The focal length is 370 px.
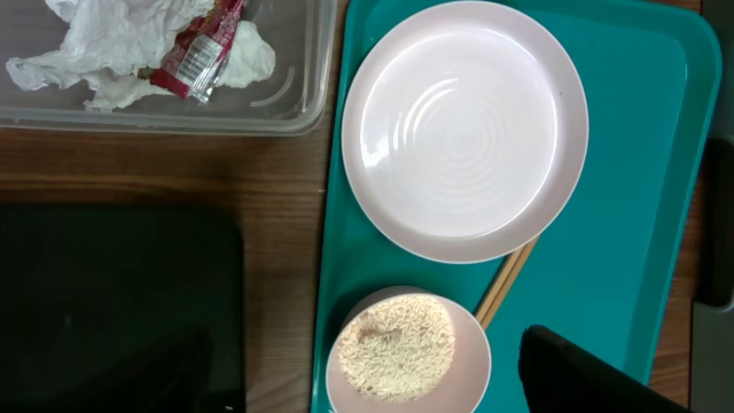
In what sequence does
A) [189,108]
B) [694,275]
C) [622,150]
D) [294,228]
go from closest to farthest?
[189,108], [294,228], [622,150], [694,275]

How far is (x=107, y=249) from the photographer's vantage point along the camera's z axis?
260 mm

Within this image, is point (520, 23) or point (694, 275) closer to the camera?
point (520, 23)

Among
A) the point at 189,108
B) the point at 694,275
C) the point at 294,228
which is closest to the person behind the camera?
the point at 189,108

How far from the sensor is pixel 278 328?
294 millimetres

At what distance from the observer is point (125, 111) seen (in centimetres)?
24.4

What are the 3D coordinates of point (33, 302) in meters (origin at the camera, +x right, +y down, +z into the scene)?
(-0.234, 0.066, 0.258)

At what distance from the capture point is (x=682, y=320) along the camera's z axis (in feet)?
1.152

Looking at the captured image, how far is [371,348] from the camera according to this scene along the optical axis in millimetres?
286

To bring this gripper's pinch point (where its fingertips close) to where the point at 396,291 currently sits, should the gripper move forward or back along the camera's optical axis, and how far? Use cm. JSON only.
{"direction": "forward", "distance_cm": 18.5}

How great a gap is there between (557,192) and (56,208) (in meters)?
0.364

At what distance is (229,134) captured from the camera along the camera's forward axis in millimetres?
264

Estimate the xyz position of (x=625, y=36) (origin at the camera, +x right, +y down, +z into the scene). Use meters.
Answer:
(0.203, -0.136, 0.291)

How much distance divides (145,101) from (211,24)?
67 millimetres

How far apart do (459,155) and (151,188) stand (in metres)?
0.226

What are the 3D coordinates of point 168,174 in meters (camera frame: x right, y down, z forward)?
(-0.142, -0.023, 0.262)

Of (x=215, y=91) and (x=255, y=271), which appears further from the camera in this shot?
(x=255, y=271)

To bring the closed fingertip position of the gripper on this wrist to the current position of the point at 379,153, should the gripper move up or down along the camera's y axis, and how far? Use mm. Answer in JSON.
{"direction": "up", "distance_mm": 74}

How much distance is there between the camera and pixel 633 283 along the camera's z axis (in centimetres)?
33.3

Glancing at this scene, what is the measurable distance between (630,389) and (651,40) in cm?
33.9

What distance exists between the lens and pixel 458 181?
288mm

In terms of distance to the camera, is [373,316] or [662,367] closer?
[373,316]

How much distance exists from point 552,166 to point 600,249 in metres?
0.093

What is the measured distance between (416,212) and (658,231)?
22.2 cm

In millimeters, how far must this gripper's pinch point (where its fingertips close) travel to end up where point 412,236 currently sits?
193

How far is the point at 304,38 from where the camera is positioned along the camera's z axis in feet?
0.839

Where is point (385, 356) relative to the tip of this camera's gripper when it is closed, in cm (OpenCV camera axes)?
(1.5, 8.1, 19.2)
